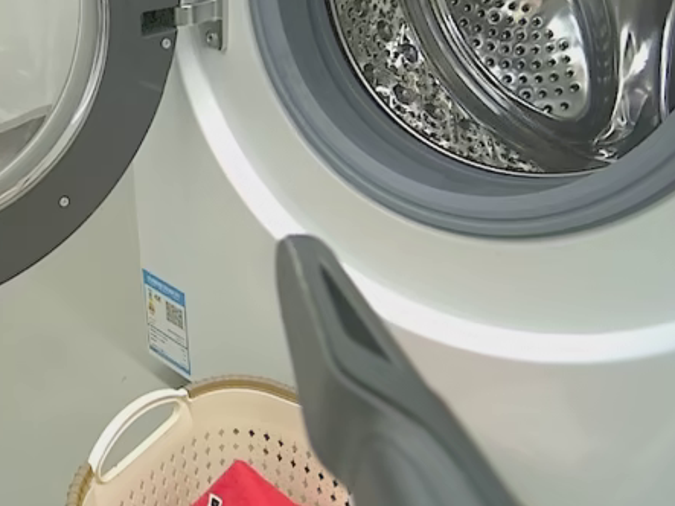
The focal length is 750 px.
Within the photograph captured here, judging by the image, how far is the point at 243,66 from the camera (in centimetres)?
59.2

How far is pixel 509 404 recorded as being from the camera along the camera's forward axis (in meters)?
0.548

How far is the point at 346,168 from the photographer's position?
0.577 meters

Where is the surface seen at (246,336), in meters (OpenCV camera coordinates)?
(-0.082, 0.074, 0.680)

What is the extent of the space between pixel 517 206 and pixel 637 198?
67mm

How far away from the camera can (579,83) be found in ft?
1.764

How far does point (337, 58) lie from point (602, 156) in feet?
0.670

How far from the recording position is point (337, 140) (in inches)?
22.93

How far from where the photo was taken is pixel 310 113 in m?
0.584

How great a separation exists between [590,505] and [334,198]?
0.865 ft

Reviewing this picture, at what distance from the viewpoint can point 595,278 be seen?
1.649ft

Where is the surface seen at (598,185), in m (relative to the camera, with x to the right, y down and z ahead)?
(0.139, -0.039, 0.478)

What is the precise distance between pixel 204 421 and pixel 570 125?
34.3cm

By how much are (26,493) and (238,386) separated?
9.81 inches

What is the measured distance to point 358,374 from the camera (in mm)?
90

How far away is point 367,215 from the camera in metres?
0.582

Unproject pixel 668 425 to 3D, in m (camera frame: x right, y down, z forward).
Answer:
(0.180, 0.098, 0.493)
